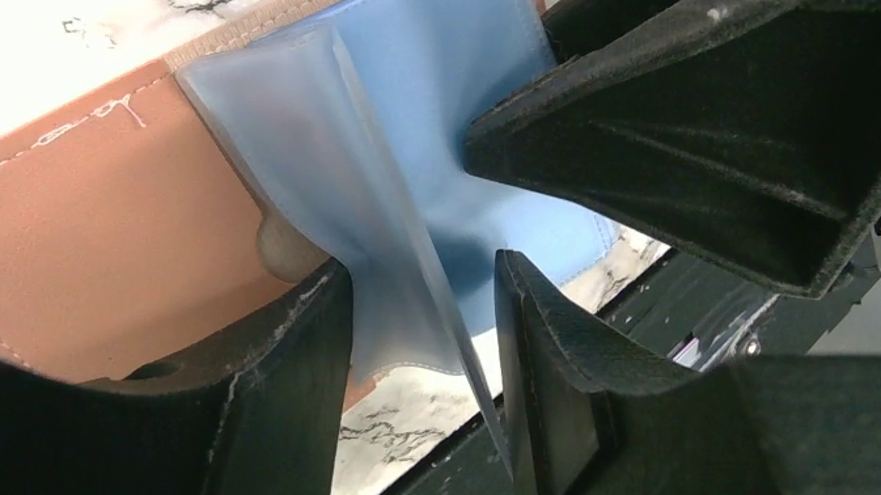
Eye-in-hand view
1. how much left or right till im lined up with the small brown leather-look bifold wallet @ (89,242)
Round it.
It's 7 centimeters to the left.
